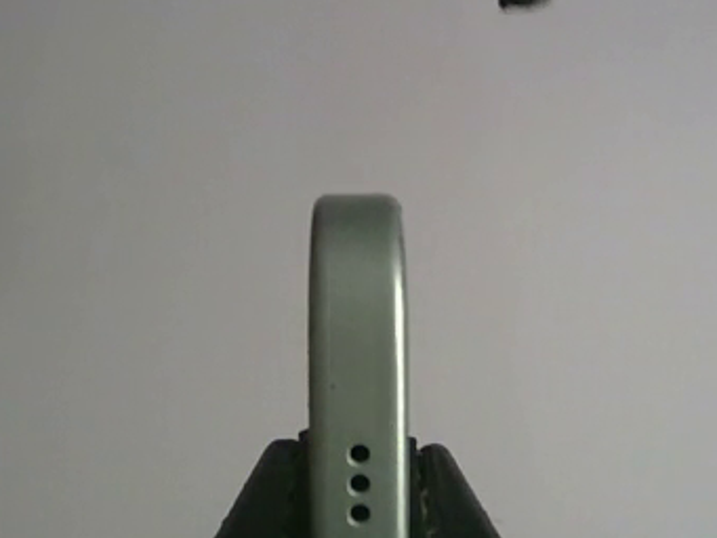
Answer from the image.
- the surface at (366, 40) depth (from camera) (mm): 585
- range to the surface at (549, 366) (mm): 564
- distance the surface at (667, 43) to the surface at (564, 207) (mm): 145
